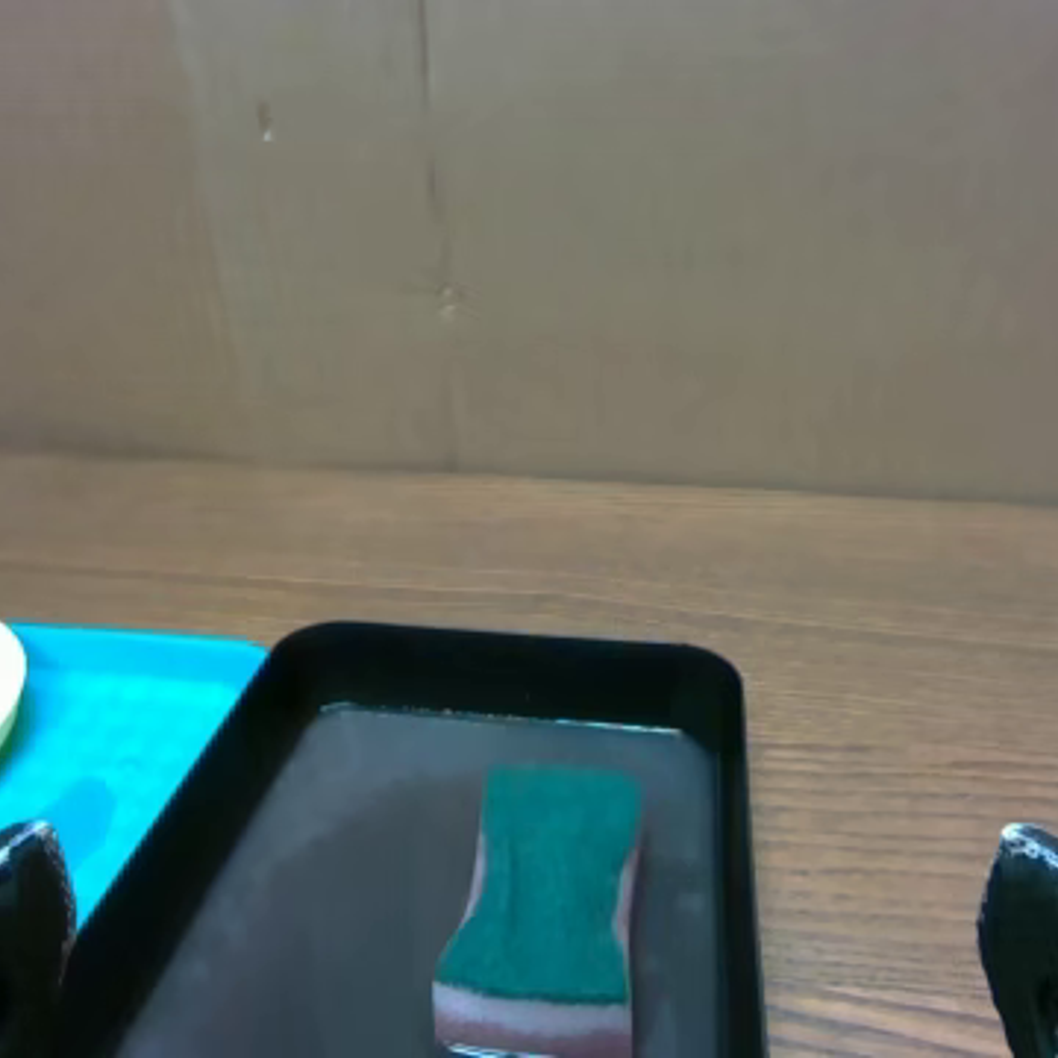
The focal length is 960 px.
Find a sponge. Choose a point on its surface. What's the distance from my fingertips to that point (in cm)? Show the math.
Where the fingertips would meet: pixel (518, 875), depth ≈ 9.5 cm
Sponge: pixel (533, 988), depth ≈ 25.6 cm
Ahead = object depth - fingertip depth = 25.6 - 9.5 = 16.1 cm
Right of the fingertips ≈ 0.4 cm
Down from the fingertips ≈ 9.0 cm
Distance = √(ahead² + right² + down²) = √(16.1² + 0.4² + 9.0²) = 18.4 cm
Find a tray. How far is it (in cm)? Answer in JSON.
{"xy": [257, 950], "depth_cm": 30.1}
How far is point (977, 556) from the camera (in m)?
0.527
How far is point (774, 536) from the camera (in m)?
0.556
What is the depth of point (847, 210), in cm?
52.9
